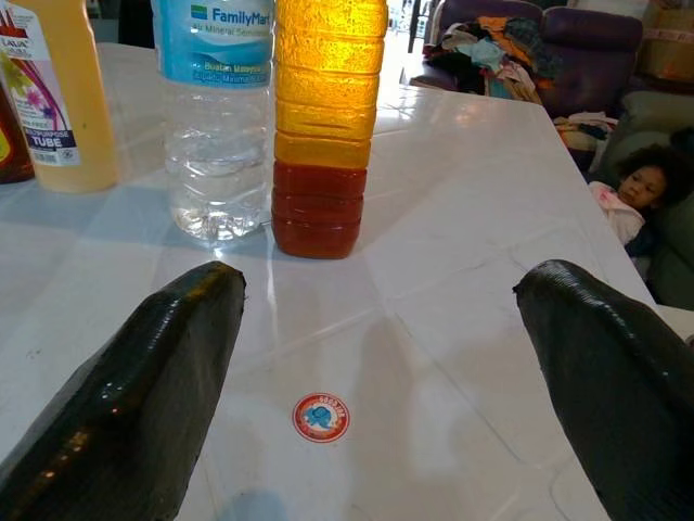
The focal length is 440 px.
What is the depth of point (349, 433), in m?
0.175
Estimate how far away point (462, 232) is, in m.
0.327
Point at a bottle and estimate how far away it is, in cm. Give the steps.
Pixel: (329, 53)
Edges: (276, 125), (372, 130)
Apparent span = sqrt((372 - 276)^2 + (130 - 125)^2) = 96 px
Physical span ≈ 5.0 cm
Depth = focal length * physical span / apparent span = 440 * 5.0 / 96 = 22.9 cm
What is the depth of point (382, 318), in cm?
23.5
